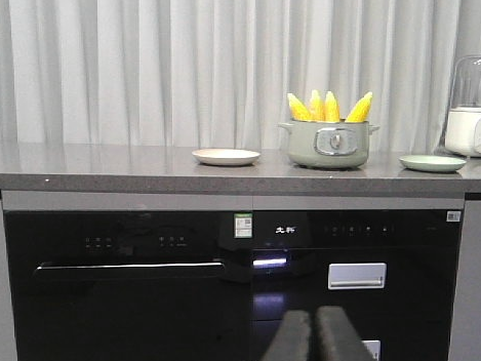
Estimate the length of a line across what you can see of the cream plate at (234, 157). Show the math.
Real size ≈ 17.3 cm
Opposite edges: (196, 157), (257, 157)
Size in the image = 257 - 196 = 61 px
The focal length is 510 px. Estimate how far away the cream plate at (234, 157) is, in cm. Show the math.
Distance from the camera = focal length * real size / size in the image = 510 * 17.3 / 61 = 144.6 cm
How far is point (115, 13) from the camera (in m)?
1.745
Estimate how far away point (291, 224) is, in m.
1.357
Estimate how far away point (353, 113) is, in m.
1.522
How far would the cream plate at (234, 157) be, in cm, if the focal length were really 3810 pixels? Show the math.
Distance from the camera = focal length * real size / size in the image = 3810 * 17.3 / 61 = 1080.5 cm
